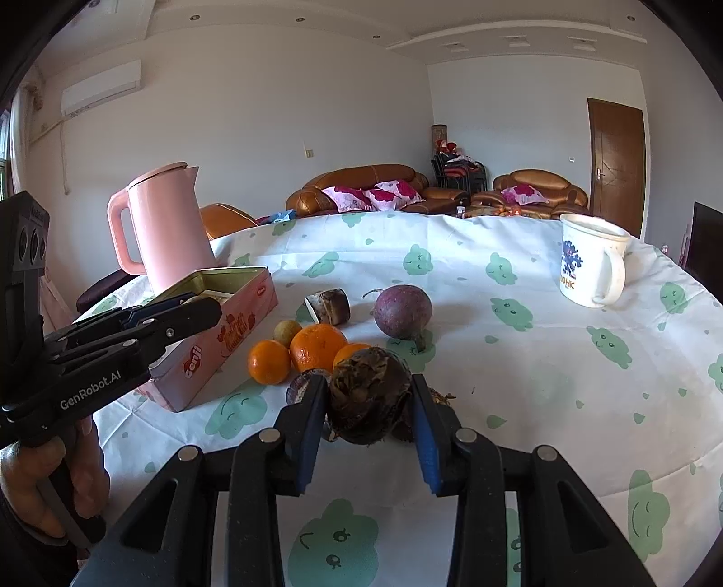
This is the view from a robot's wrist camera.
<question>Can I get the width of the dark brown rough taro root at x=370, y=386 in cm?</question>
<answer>About 3.0 centimetres.</answer>
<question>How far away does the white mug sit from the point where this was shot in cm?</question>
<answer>About 22.1 centimetres.</answer>
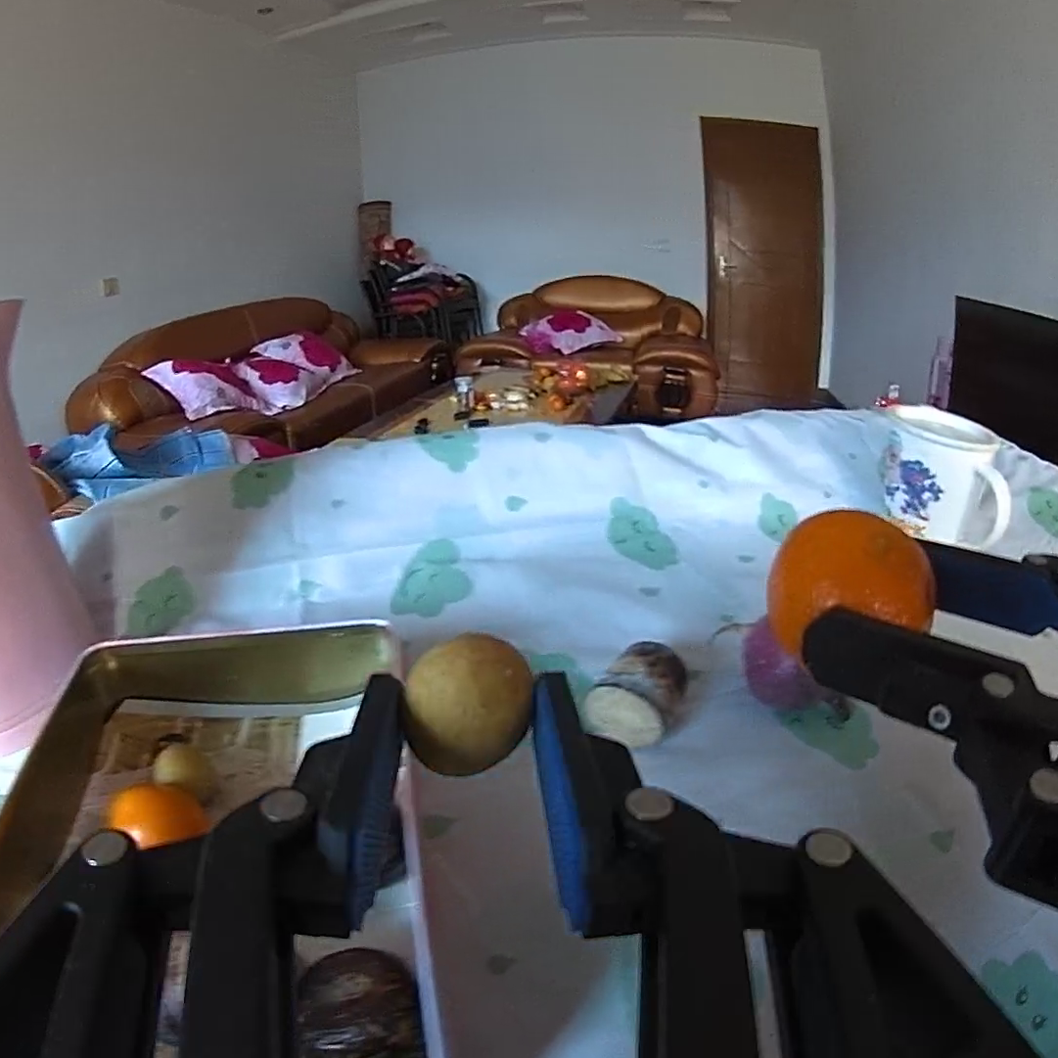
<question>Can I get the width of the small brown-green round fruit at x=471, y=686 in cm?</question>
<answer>About 2.3 centimetres.</answer>
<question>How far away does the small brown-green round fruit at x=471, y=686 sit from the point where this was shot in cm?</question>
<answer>About 10.9 centimetres.</answer>
